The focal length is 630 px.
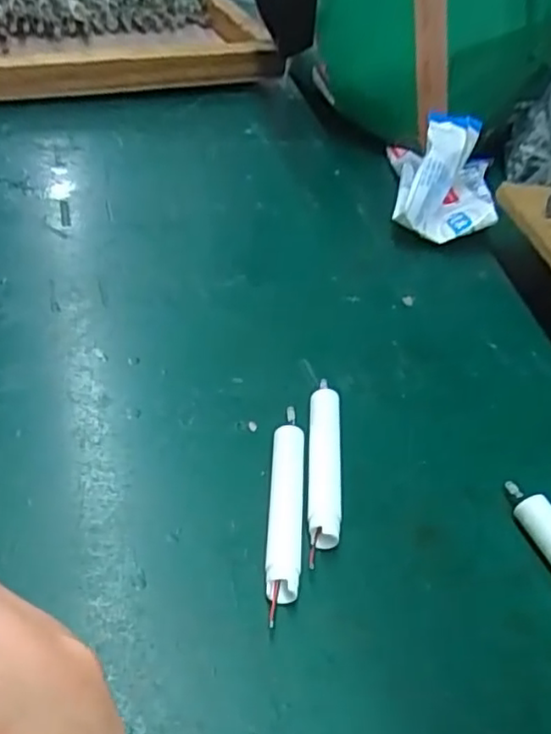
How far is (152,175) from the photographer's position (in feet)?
1.482

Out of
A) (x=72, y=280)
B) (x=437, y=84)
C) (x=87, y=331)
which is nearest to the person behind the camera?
(x=87, y=331)

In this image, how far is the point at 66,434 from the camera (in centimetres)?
26.0

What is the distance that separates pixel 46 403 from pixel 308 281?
16.6 centimetres

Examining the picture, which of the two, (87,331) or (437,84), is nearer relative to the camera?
(87,331)

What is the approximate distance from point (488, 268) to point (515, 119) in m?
0.145

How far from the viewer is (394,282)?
1.278 feet

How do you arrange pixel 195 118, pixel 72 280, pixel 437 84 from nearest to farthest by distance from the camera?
1. pixel 72 280
2. pixel 437 84
3. pixel 195 118

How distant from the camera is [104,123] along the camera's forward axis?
1.676 ft

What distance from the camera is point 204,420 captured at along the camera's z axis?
28.0 centimetres

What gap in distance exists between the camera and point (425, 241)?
41.6 centimetres

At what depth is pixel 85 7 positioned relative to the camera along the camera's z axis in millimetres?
620

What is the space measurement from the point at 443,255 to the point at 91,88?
0.293 meters

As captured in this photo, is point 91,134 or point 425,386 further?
point 91,134

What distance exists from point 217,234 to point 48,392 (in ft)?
0.527

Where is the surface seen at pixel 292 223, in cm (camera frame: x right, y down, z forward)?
(0.6, -7.8, 42.7)

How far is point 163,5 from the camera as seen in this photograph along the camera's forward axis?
25.46 inches

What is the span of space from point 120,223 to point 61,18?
12.27 inches

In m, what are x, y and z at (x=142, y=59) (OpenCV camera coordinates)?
(-0.103, -0.209, 0.528)

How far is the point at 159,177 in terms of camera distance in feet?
1.469

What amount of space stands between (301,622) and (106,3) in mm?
611

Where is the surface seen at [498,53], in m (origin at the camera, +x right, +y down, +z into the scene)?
(0.130, -0.175, 0.466)

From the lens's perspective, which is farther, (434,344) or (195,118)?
(195,118)
